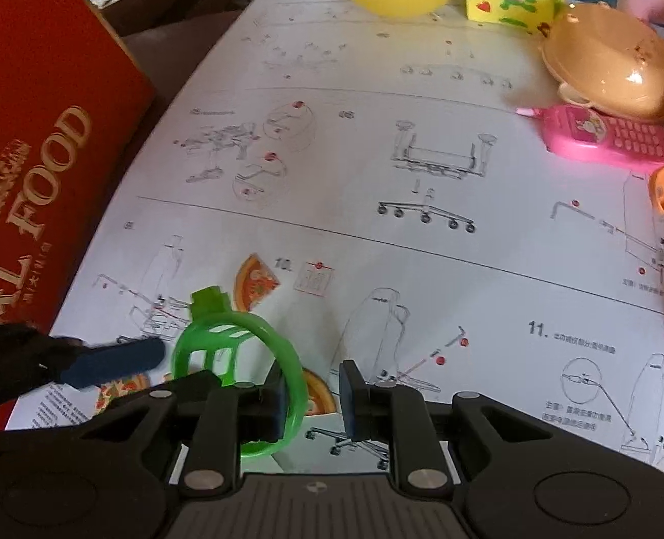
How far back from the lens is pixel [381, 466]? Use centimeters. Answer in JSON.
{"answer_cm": 14.7}
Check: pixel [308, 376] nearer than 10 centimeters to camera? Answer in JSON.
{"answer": false}
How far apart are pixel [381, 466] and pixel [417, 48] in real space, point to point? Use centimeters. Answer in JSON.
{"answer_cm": 27.8}
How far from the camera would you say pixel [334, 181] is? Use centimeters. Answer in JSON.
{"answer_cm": 21.5}
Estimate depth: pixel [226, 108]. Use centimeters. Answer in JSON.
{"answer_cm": 26.9}
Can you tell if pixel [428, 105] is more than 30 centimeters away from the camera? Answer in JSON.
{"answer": false}
